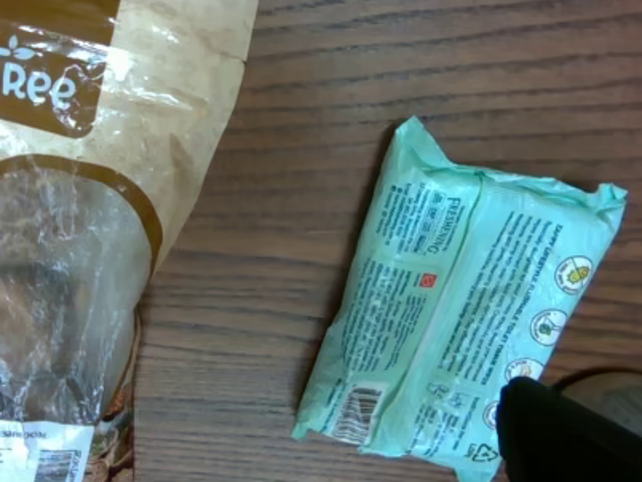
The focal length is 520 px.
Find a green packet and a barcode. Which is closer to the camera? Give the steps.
Green packet: pixel (484, 243), depth: about 16.7 cm
Barcode: pixel (353, 423), depth: about 19.0 cm
Comparison: 16.7 < 19.0
Closer to the camera: green packet
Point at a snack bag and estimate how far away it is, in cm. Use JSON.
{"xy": [16, 59], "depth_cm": 16.0}
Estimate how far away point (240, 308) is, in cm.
20.4
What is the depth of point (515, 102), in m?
0.182
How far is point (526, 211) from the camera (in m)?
0.162
